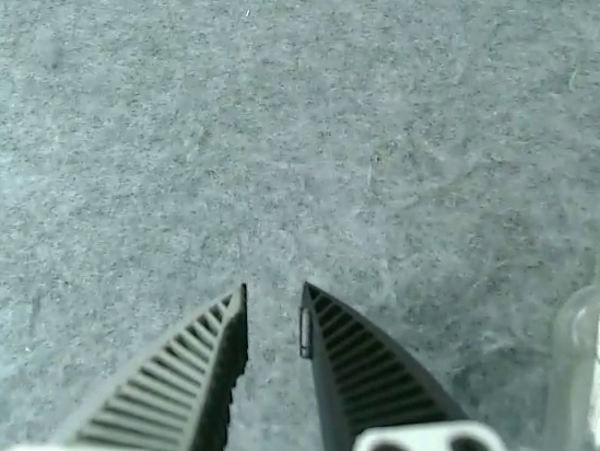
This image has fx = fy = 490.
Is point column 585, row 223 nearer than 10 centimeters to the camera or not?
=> nope
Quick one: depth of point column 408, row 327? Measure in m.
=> 0.185 meters
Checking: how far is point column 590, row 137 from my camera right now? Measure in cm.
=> 20.8 centimeters
